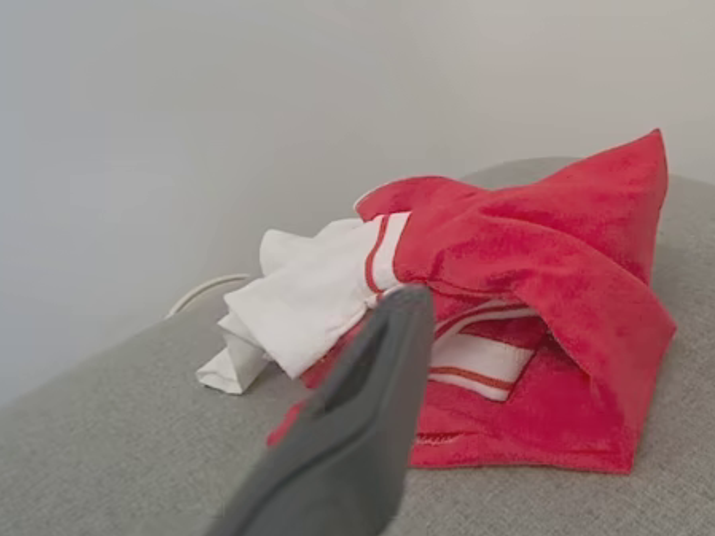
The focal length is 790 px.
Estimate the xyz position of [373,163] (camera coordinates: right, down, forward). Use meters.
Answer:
(0.024, -0.148, 1.123)

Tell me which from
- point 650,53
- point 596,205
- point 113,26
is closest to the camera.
point 596,205

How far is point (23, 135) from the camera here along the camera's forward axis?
37.84 inches

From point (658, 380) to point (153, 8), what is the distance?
0.827 meters

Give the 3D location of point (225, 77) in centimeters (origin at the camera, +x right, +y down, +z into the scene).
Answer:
(-15.2, -23.3, 101.9)

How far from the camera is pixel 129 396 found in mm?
455

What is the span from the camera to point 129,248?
40.92 inches

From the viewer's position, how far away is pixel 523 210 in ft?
0.930

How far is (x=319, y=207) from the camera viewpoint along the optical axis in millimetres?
1108

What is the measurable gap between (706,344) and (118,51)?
82.5 cm

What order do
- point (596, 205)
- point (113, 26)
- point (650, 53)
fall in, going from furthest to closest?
point (113, 26), point (650, 53), point (596, 205)

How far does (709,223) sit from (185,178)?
751 millimetres

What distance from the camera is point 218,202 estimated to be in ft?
3.484

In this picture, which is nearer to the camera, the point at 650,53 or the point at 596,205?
the point at 596,205

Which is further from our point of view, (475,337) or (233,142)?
(233,142)

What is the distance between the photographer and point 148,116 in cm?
100.1

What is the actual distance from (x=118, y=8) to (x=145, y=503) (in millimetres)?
728

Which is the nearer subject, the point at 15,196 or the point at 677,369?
the point at 677,369

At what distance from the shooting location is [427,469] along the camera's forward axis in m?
0.300

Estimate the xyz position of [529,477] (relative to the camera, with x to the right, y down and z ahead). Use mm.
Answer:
(60, 74, 275)

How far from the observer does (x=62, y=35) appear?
0.944m

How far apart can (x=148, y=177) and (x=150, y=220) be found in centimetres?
5.2

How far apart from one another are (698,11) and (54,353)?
819 mm
